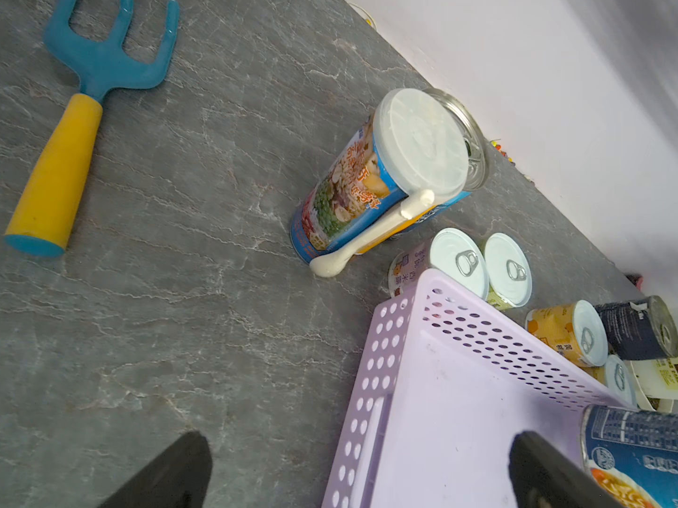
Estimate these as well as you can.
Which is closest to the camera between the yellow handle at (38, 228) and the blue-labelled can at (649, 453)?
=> yellow handle
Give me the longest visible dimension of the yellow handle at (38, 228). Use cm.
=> 10.3
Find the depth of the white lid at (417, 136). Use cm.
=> 17.4
